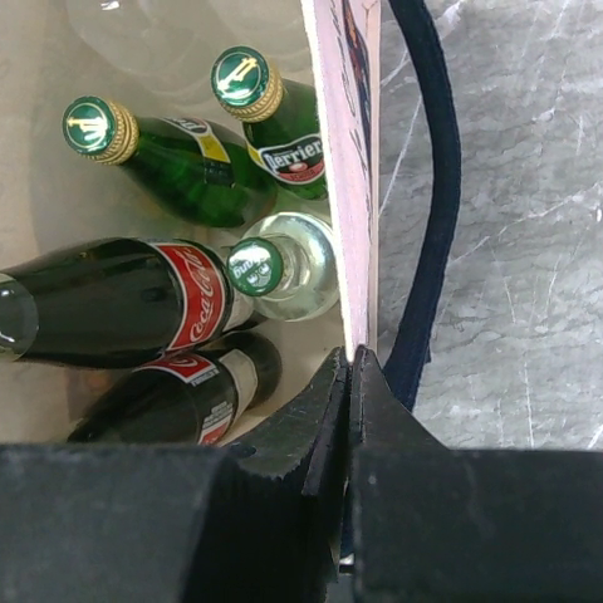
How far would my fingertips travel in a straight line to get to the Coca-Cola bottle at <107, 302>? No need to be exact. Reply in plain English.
The Coca-Cola bottle at <107, 302> lies roughly 112 mm from the fingertips.
